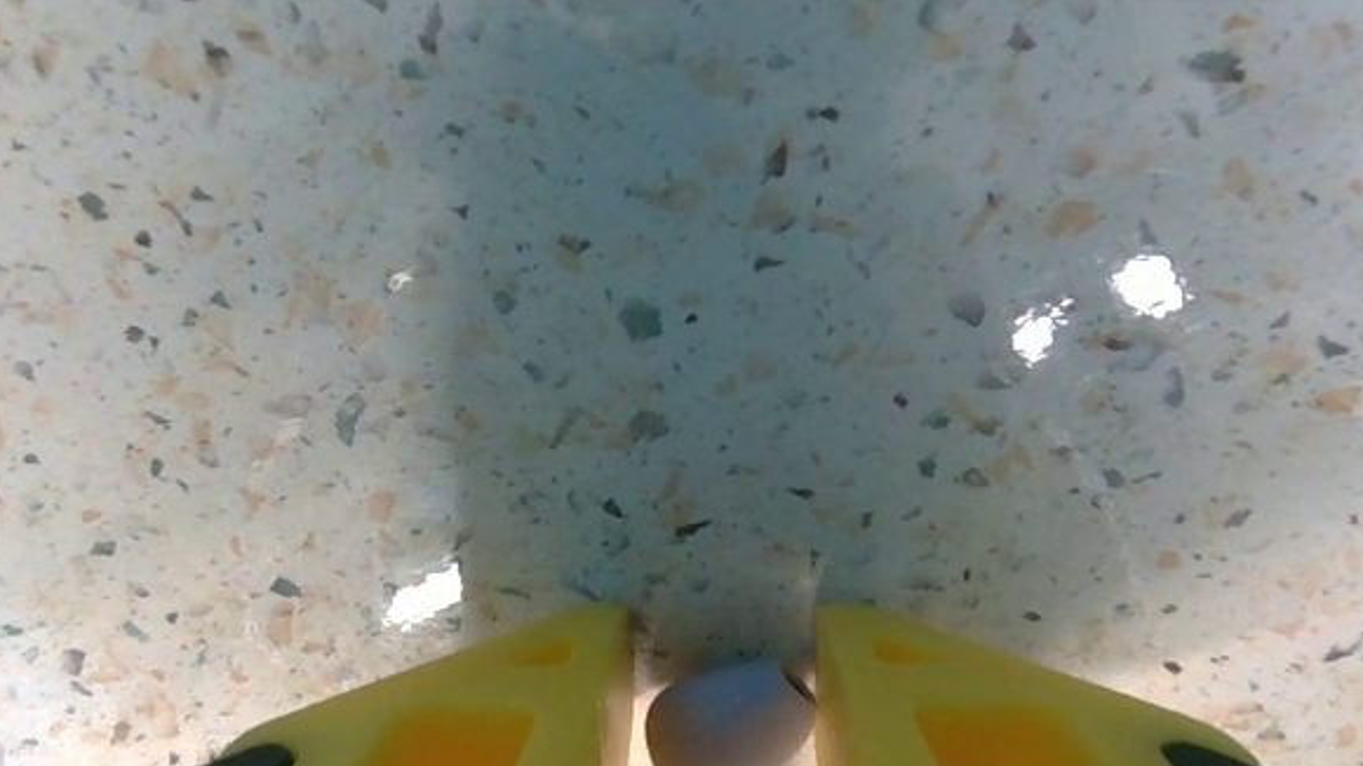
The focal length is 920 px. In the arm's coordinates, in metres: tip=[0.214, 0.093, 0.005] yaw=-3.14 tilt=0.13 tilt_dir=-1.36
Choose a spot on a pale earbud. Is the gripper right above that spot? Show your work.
Pale earbud: pixel (727, 741)
Where the gripper would land: (719, 649)
Gap right in the image ≈ 0.001 m
Gap up in the image ≈ -0.005 m
Image right, in the arm's axes = (cos(yaw), sin(yaw)) = (cos(-3.14), sin(-3.14)) = (-1.000, -0.002)
Image up, in the arm's axes = (-sin(yaw), cos(yaw)) = (0.002, -1.000)
Move = gap right * image right + gap up * image up = 0.001 * (-1.000, -0.002) + (-0.005) * (0.002, -1.000) = (-0.001, 0.005) m
Goal = tip + move = (0.214, 0.093) + (-0.001, 0.005) = (0.213, 0.098) m
Length of the move = sqrt((-0.001)^2 + 0.005^2) = 0.005 m
Lined up (within 0.02 m)? 0.005 < 0.02, so yes
